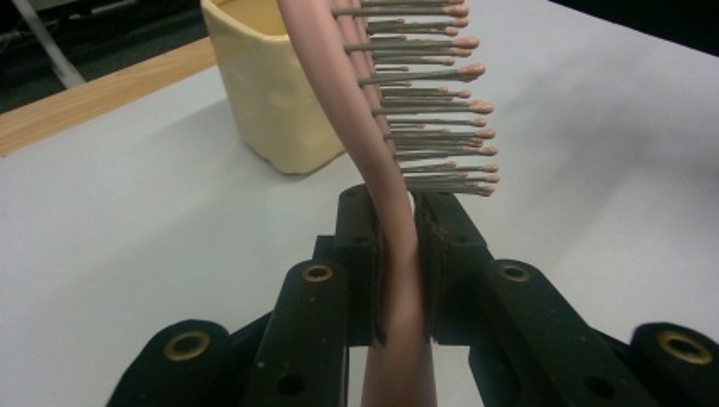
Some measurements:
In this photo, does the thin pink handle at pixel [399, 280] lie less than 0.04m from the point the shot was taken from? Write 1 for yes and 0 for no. 0
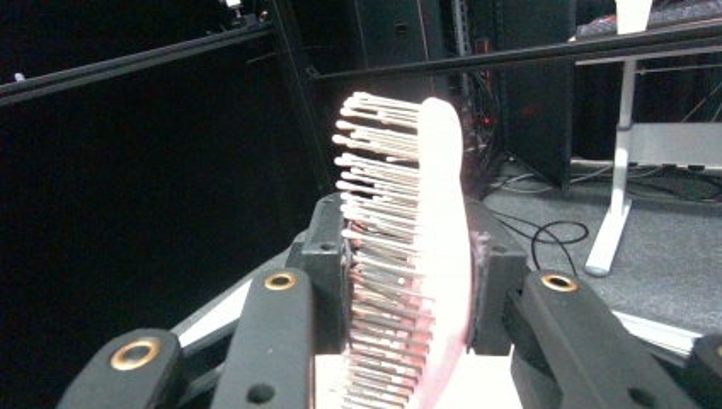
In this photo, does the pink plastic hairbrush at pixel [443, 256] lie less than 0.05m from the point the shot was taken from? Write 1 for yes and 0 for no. 0
